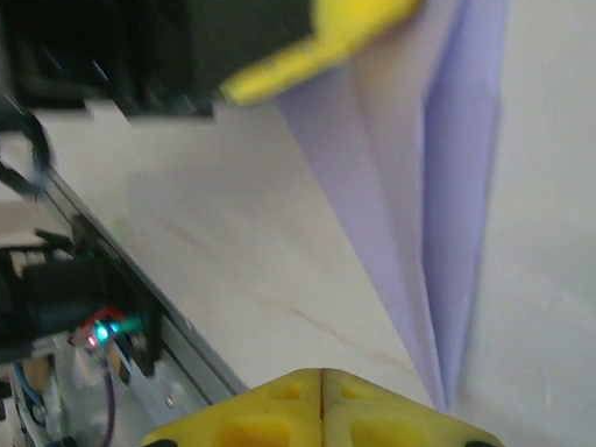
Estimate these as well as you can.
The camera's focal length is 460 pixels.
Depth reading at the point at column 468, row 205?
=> Approximately 5 inches.
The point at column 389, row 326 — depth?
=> Approximately 6 inches.
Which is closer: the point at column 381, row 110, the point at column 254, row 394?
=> Looks like the point at column 254, row 394.
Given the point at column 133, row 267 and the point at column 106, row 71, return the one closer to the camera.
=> The closer one is the point at column 106, row 71.
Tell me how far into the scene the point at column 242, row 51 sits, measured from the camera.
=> 4 inches from the camera.
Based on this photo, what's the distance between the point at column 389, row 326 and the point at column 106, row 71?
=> Approximately 5 inches.
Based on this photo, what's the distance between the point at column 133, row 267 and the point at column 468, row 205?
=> approx 12 inches
